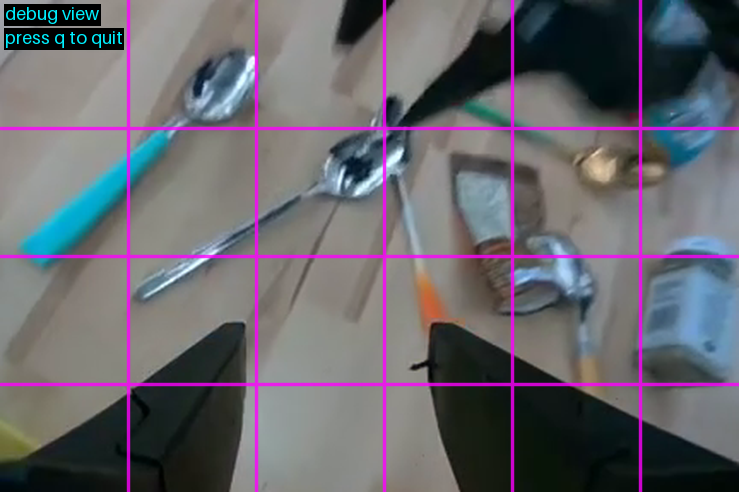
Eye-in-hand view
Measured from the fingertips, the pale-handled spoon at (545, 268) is 30.6 cm away.
